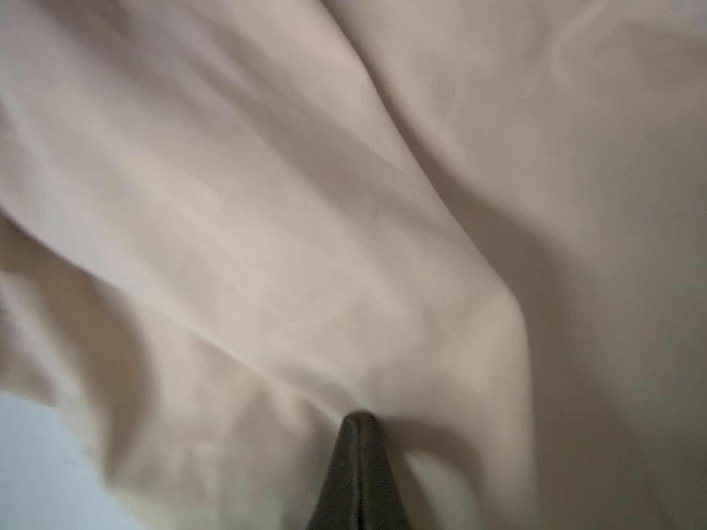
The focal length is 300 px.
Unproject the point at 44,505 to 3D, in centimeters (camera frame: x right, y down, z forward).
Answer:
(-18.4, 13.5, 18.3)

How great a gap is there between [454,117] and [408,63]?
1.02 inches

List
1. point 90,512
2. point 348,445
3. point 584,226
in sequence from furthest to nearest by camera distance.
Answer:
point 90,512 > point 584,226 > point 348,445

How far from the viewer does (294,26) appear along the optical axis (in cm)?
10.0

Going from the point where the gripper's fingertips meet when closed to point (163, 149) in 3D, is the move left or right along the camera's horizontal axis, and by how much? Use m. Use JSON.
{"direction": "left", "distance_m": 0.055}

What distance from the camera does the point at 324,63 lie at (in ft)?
0.322

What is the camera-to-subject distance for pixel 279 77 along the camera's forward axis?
0.097 m

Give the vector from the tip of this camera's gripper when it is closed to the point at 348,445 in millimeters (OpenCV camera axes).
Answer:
(-2, -5, -16)

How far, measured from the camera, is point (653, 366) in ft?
0.315

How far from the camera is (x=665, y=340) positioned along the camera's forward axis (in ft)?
0.316

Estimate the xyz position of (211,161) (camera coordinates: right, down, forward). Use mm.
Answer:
(-40, -27, 85)

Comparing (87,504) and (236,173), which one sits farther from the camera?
(87,504)

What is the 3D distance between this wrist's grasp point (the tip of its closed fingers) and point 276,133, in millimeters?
90

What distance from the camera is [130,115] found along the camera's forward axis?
0.284 feet

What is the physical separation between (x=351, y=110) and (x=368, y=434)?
0.092 m

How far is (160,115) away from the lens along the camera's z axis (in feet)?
0.284

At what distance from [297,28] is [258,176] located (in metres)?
0.054

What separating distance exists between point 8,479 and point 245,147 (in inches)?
11.07

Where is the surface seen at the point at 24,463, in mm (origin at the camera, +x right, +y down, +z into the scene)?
(-215, 122, 201)

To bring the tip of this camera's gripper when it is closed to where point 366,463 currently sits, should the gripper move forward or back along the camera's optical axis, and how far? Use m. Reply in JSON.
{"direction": "back", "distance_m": 0.022}

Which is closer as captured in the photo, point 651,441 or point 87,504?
point 651,441

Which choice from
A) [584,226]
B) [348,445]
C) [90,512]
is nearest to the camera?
[348,445]

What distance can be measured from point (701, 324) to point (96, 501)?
283 mm

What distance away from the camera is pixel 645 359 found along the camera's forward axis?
0.097 m

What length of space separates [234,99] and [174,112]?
17 mm

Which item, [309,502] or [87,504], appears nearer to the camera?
[309,502]

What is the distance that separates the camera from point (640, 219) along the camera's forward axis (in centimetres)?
10.5
